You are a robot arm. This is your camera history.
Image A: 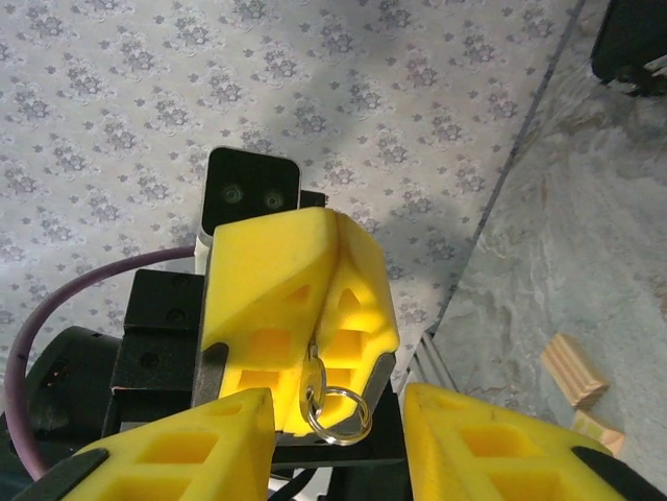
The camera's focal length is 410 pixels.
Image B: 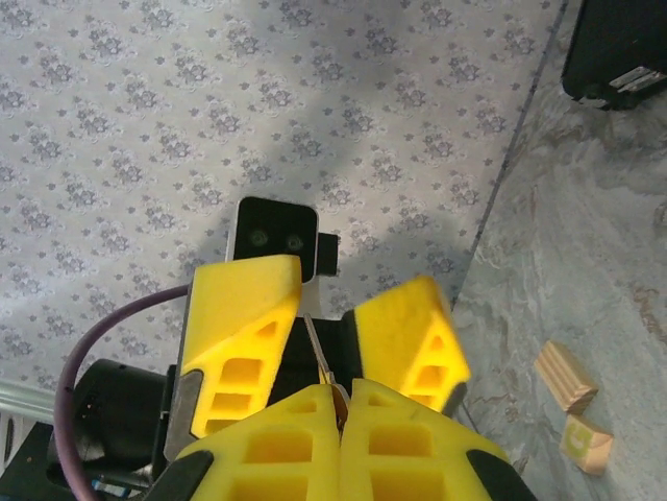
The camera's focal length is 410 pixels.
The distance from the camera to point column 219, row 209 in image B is 25.4 inches.
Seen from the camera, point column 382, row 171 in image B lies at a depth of 25.0 inches.
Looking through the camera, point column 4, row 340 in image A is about 26.8 inches away.
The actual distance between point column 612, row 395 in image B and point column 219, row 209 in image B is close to 21.7 inches.
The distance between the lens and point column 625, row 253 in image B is 12.6 inches.
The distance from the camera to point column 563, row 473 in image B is 12.6 inches.
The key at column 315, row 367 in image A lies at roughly 3.8 inches from the camera.
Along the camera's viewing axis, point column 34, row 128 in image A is 23.3 inches out.
